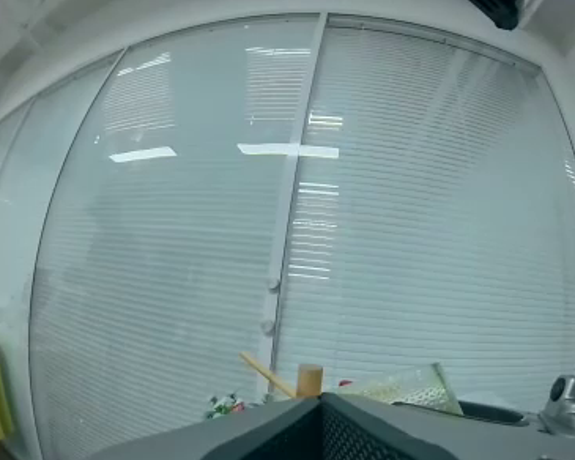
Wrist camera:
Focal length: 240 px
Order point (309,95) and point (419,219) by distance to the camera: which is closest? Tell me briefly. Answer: point (419,219)
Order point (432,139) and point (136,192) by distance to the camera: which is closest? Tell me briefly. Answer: point (432,139)
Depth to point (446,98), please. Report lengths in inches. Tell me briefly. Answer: About 27.5 inches.
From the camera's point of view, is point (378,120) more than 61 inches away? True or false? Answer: false
